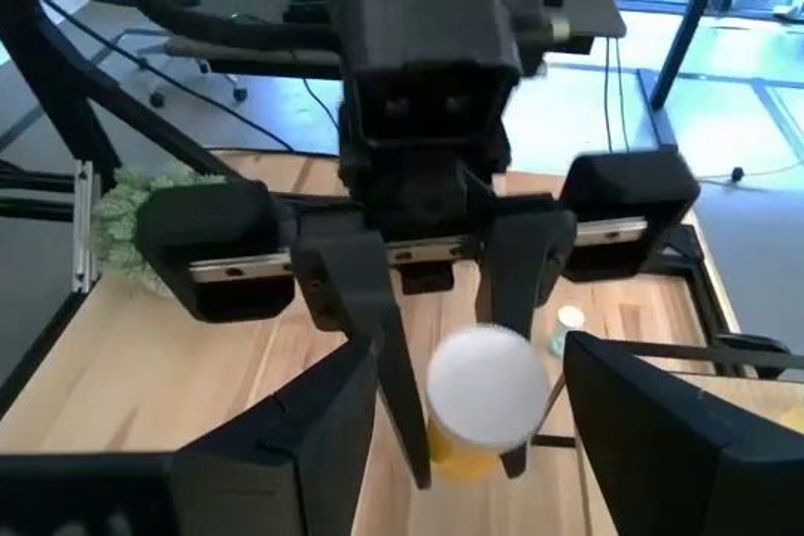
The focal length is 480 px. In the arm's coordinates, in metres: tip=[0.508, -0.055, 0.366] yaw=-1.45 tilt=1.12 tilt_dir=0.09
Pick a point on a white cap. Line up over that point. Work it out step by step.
White cap: at (487, 377)
Where the gripper would land: (467, 405)
Error right in the image ~ 0.006 m
Error up in the image ~ 0.007 m
Image right, in the arm's axes = (cos(yaw), sin(yaw)) = (cos(-1.45), sin(-1.45)) = (0.121, -0.993)
Image up, in the arm's axes = (-sin(yaw), cos(yaw)) = (0.993, 0.121)
Move = error right * image right + error up * image up = 0.006 * (0.121, -0.993) + 0.007 * (0.993, 0.121) = (0.008, -0.005) m
Goal = tip + move = (0.508, -0.055) + (0.008, -0.005) = (0.516, -0.060) m
Distance to move = sqrt(0.008**2 + (-0.005)**2) = 0.009 m
Lined up already (within 0.02 m)? 0.009 < 0.02, so yes
